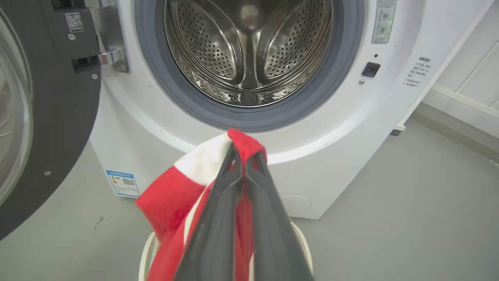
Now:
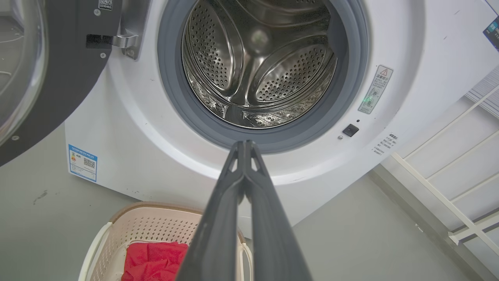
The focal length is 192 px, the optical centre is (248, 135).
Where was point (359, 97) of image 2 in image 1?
[368, 28]
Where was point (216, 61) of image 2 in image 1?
[216, 52]
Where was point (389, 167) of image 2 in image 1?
[441, 106]
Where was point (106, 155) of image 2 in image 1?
[139, 170]
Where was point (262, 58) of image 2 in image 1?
[258, 32]
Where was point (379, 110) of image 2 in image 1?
[397, 34]
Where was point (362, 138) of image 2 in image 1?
[387, 74]
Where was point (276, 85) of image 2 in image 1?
[283, 55]
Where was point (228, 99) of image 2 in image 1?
[239, 86]
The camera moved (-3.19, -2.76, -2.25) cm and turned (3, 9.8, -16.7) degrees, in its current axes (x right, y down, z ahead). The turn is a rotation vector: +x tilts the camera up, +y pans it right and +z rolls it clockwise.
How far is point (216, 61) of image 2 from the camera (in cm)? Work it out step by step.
Match in image 1: (216, 52)
Lens distortion: small
Without the rotation = (216, 52) rotated by (-3, -9.8, 16.7) degrees = (207, 51)
Parallax in y = 51 - 61 = -10 px
Pixels from centre = 51 - 135 = -84 px
Depth = (focal length * move down - pixels from centre * move ahead) / parallax = (192 * (-2.76) - (-84) * (-2.25)) / (-10) = (-529.92 - 189) / (-10) = -718.92 / (-10) = 71.9 cm
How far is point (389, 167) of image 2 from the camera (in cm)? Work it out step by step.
Match in image 1: (441, 106)
Lens distortion: too large to triangulate
Depth ≈ 178.5 cm
